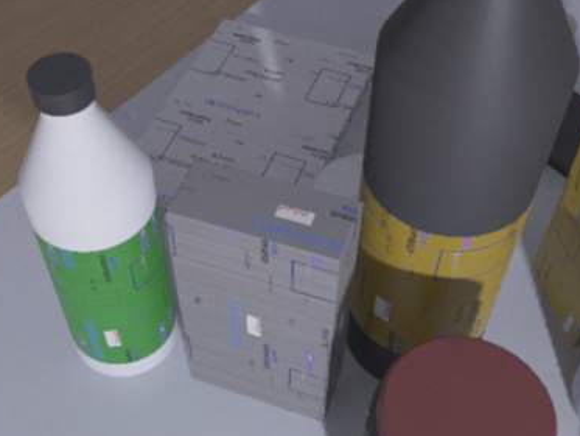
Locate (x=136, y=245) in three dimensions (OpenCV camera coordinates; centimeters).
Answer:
(-8.2, 1.4, 44.0)

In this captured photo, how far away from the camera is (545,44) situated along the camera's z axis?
34.0 centimetres

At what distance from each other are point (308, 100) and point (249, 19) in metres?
0.133

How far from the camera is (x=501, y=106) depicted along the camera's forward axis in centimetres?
34.4

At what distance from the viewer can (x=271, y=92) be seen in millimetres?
675

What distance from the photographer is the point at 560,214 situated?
534 mm

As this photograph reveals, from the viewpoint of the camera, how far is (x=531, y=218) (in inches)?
24.21

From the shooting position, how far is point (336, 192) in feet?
1.910

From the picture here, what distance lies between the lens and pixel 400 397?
1.200 ft

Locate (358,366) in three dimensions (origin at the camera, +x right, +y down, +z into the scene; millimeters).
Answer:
(44, 95, 536)

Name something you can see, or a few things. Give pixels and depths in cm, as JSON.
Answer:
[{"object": "bottle", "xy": [461, 123], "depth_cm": 34.9}]

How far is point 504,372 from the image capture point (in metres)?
0.375
